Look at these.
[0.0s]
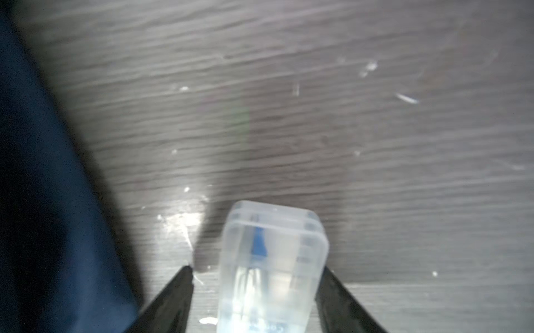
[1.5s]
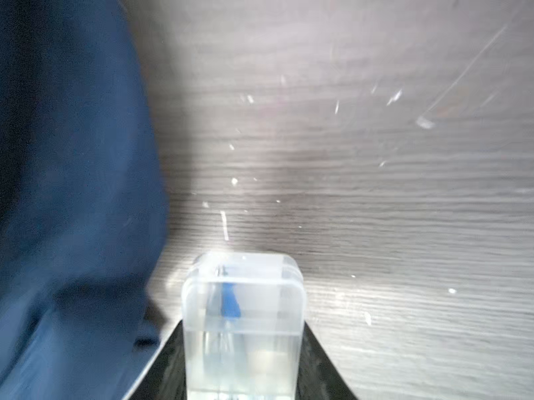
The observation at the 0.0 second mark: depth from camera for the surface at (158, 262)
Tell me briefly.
The camera is 10.3 centimetres from the surface at (158, 262).
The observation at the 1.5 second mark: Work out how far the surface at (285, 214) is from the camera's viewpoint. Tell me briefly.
12.6 centimetres from the camera.
